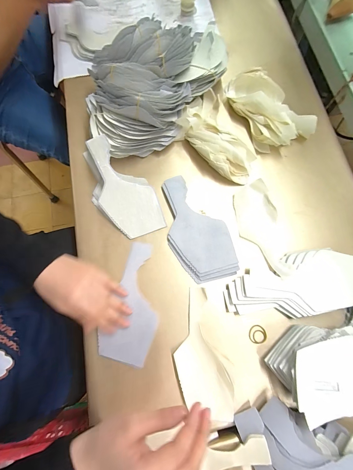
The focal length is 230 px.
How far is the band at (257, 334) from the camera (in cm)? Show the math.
Edges: (257, 324), (257, 344)
Real span ≈ 3.1 cm
Span in the image = 344 − 324 = 20 px
Distance = focal length × real span ÷ span in the image = 230 × 3.1 ÷ 20 = 35.6 cm
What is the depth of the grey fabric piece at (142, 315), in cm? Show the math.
Edges: (148, 243), (105, 357)
Real span ≈ 19.4 cm
Span in the image = √((148 − 105)² + (357 − 243)²) = 122 px
Distance = focal length × real span ÷ span in the image = 230 × 19.4 ÷ 122 = 36.6 cm
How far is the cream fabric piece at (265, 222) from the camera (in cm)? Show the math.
Edges: (250, 182), (281, 277)
Real span ≈ 17.3 cm
Span in the image = √((281 − 250)² + (277 − 182)²) = 100 px
Distance = focal length × real span ÷ span in the image = 230 × 17.3 ÷ 100 = 39.8 cm
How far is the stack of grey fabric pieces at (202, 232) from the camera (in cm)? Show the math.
Edges: (177, 176), (213, 280)
Real span ≈ 19.1 cm
Span in the image = √((213 − 177)² + (280 − 176)²) = 110 px
Distance = focal length × real span ÷ span in the image = 230 × 19.1 ÷ 110 = 39.9 cm
